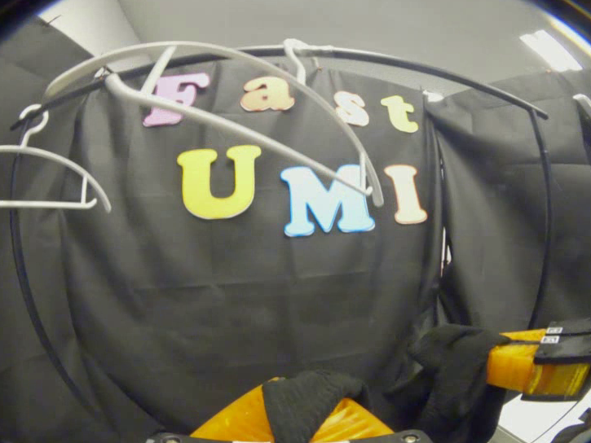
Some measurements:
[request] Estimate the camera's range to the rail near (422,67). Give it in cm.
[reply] 30.8 cm.
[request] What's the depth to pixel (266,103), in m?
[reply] 1.035 m.
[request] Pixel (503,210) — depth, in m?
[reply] 0.882 m.
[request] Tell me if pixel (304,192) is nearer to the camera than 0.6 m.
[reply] No.
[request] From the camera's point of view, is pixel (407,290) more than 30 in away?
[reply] Yes.
